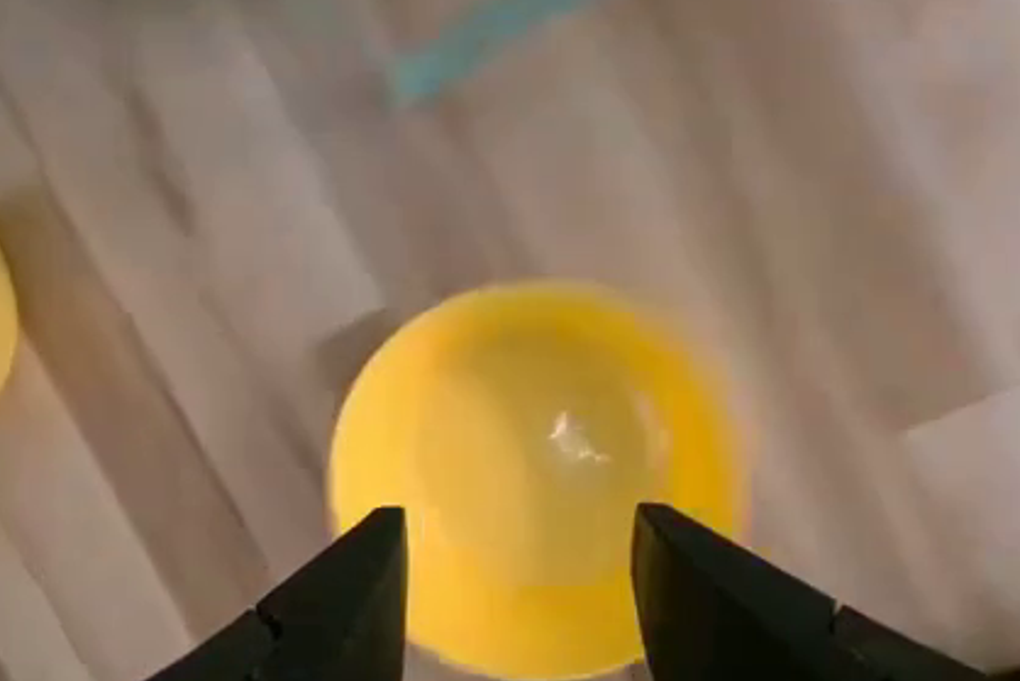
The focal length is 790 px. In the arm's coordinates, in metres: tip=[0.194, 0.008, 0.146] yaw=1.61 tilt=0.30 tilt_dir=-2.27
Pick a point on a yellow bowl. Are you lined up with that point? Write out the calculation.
Yellow bowl: pixel (533, 413)
Where the gripper would land: (593, 384)
Offset right in the image ≈ -0.020 m
Offset up in the image ≈ -0.010 m
Image right, in the arm's axes = (cos(yaw), sin(yaw)) = (cos(1.61), sin(1.61)) = (-0.039, 0.999)
Image up, in the arm's axes = (-sin(yaw), cos(yaw)) = (-0.999, -0.039)
Move = offset right × image right + offset up × image up = -0.020 × (-0.039, 0.999) + (-0.010) × (-0.999, -0.039) = (0.011, -0.020) m
Goal = tip + move = (0.194, 0.008) + (0.011, -0.020) = (0.205, -0.012) m
Distance to move = √(0.011² + (-0.020)²) = 0.023 m
Lined up (within 0.02 m)? 0.023 ≥ 0.02, so no
